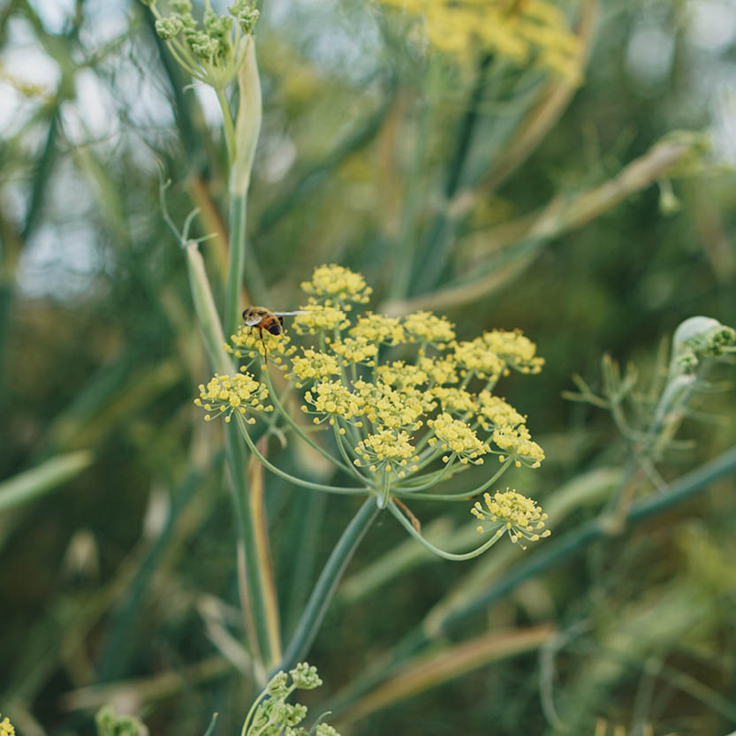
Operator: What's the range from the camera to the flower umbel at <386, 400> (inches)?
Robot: 9.0 in
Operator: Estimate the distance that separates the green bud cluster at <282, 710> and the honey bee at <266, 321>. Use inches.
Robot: 2.9 in
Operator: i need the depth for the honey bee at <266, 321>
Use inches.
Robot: 9.2 in
